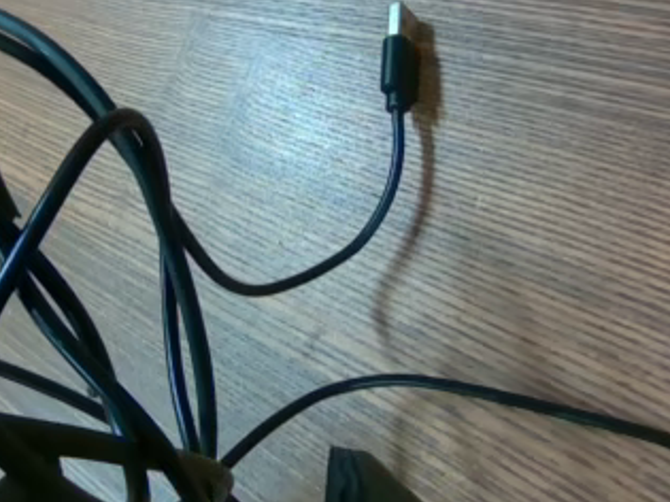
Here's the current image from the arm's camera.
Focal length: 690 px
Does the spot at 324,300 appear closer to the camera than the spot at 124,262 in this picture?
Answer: Yes.
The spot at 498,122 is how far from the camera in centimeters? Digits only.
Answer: 21
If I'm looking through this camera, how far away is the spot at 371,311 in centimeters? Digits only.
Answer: 22
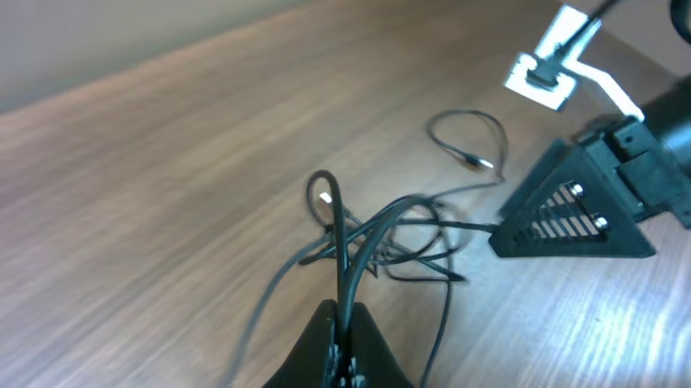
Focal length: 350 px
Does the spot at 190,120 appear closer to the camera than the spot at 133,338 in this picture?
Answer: No.
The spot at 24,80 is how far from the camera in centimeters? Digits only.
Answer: 34
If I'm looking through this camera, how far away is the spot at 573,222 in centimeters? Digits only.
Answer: 20
